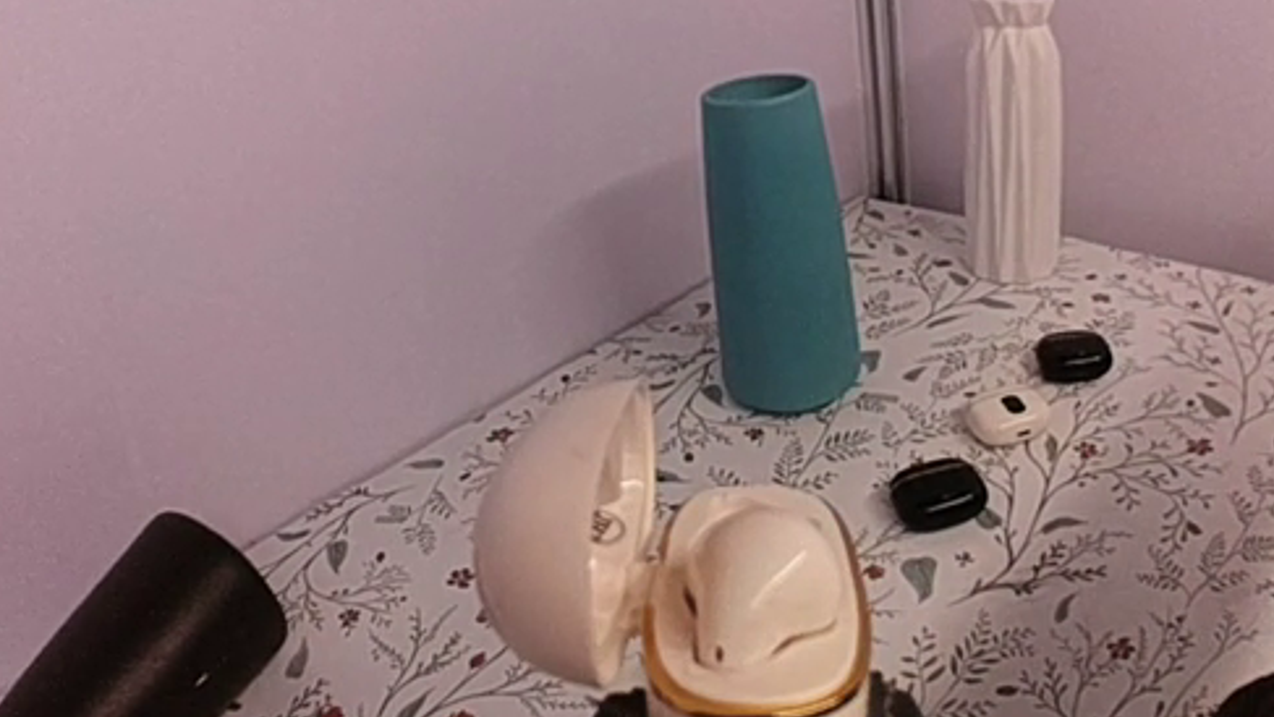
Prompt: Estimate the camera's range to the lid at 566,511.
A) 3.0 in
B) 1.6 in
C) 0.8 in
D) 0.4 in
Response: A

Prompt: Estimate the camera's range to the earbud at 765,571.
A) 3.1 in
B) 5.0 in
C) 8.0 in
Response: A

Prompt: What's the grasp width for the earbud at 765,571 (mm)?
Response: 14 mm

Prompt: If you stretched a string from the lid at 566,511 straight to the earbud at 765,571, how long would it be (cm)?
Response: 1.9 cm

